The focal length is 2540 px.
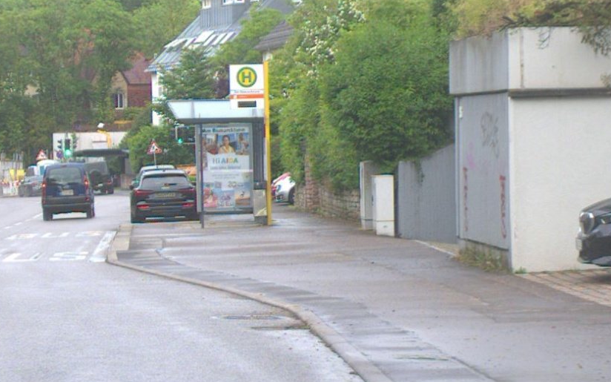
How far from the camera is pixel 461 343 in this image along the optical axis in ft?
67.3

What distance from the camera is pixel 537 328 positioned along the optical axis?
22344 mm

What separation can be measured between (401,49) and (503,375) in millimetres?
29413

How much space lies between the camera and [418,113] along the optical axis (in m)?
46.0

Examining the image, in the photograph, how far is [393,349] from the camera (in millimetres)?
20088

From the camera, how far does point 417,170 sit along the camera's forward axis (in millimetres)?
46439

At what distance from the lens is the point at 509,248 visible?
109ft

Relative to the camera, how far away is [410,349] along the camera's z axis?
20.0 m

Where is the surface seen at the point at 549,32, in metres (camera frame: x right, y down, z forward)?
(2.95, -1.91, 30.95)

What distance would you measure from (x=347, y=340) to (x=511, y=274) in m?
9.51

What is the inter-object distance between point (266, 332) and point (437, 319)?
1.64m

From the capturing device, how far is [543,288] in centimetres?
2784

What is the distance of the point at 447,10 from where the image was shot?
53475 millimetres

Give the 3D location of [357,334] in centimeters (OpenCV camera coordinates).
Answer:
(45, 123, 2187)

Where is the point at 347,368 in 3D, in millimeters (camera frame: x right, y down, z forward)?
(312, 1306, 18905)
